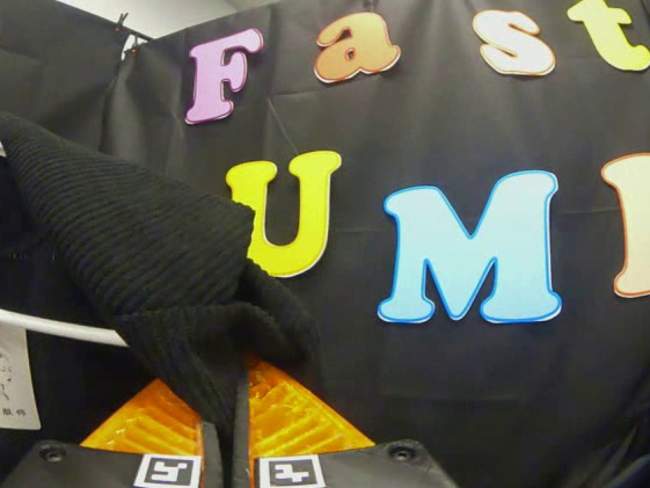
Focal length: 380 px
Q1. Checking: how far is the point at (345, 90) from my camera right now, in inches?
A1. 32.8 in

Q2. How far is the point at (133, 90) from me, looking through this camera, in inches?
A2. 41.9 in

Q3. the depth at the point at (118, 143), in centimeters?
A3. 100.0 cm

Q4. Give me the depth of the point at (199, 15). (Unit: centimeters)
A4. 217.0 cm

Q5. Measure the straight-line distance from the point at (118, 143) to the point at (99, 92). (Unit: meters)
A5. 0.303 m

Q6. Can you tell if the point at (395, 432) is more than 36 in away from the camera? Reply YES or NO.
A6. NO

